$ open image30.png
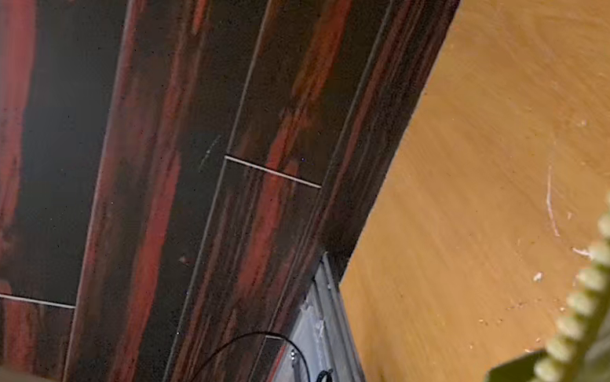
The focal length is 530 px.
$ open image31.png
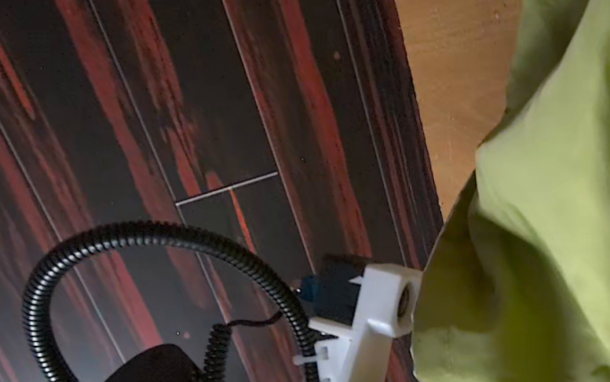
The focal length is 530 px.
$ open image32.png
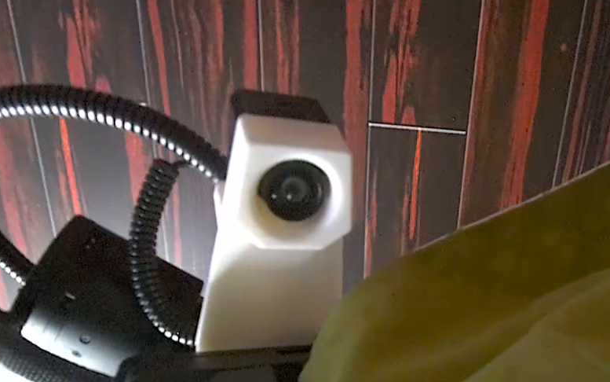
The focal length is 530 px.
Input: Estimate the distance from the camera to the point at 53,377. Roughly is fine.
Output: 238 mm
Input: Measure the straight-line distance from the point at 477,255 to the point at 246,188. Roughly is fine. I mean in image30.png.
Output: 348 mm
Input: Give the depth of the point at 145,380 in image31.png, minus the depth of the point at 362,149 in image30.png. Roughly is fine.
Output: -398 mm
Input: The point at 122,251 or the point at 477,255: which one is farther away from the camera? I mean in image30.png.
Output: the point at 122,251
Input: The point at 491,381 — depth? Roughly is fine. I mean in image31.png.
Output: 170 mm
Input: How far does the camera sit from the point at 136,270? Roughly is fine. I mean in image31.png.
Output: 629 mm
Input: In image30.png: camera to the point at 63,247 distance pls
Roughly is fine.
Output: 674 mm
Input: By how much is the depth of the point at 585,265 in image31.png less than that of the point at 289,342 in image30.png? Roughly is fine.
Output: 583 mm
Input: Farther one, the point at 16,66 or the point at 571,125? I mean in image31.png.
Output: the point at 16,66
